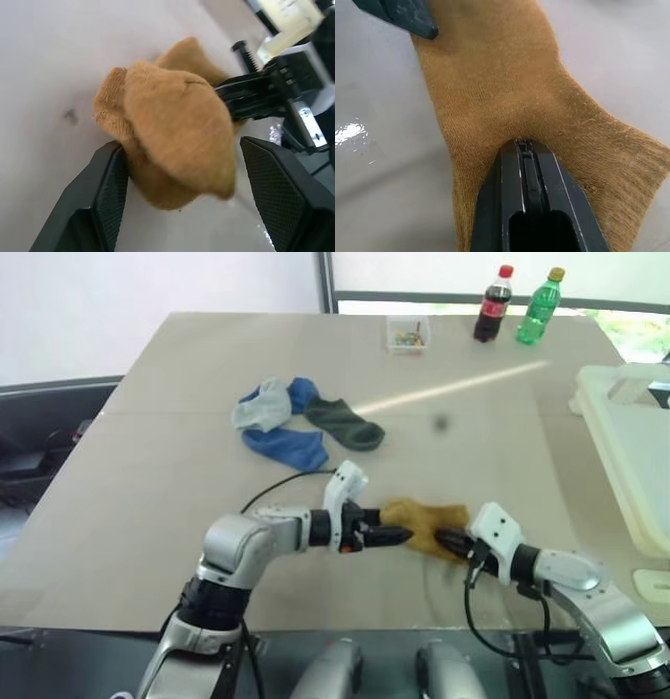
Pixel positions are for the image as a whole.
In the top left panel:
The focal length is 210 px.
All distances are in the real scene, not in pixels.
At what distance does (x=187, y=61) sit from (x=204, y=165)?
0.309 ft

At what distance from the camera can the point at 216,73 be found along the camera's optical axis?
16.2 cm

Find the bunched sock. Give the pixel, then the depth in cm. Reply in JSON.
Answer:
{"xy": [178, 136], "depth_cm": 7.9}

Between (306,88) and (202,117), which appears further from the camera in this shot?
(306,88)

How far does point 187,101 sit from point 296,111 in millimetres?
108

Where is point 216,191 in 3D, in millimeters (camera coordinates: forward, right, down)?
(77, 18, 24)

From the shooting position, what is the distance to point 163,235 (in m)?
0.09

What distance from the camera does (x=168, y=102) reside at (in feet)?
0.28

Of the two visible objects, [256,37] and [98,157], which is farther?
[256,37]

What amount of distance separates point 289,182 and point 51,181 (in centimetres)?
8.6

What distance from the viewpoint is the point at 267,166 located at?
0.08m

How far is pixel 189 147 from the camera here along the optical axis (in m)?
0.08

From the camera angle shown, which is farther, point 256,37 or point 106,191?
point 256,37

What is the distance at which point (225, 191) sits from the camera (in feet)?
0.25

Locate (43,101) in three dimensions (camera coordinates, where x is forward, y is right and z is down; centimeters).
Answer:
(9.5, -5.8, -1.2)

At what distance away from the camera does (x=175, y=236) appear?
0.329ft

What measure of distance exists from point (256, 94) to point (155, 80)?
0.10 meters

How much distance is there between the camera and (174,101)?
0.09 meters
